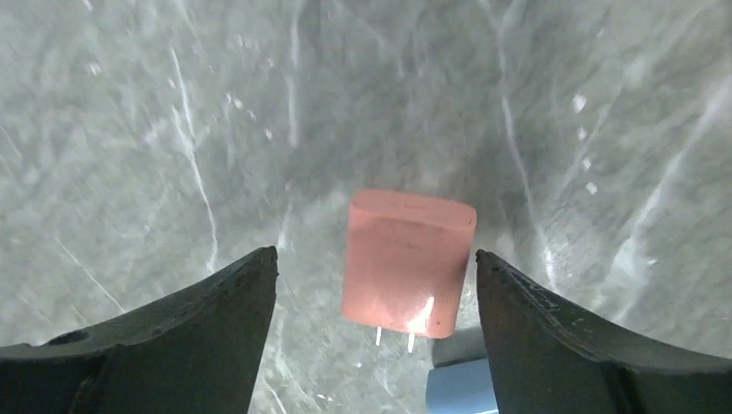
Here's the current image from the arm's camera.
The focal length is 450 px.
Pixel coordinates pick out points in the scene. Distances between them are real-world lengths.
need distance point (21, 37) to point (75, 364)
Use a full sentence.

Point (21, 37) and point (75, 364) sit about 18.3 cm from each other.

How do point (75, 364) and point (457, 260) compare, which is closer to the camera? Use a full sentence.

Looking at point (75, 364) and point (457, 260), what sits nearer the lens is point (75, 364).

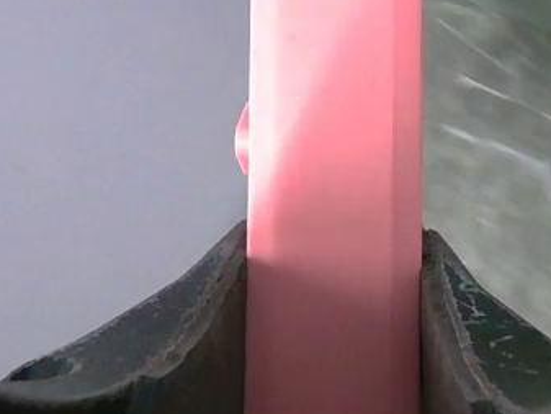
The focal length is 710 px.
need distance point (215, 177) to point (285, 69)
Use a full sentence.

Point (215, 177) and point (285, 69) sit about 54.8 cm from each other.

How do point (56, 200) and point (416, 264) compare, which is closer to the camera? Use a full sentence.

Looking at point (56, 200) and point (416, 264), what sits nearer the lens is point (416, 264).

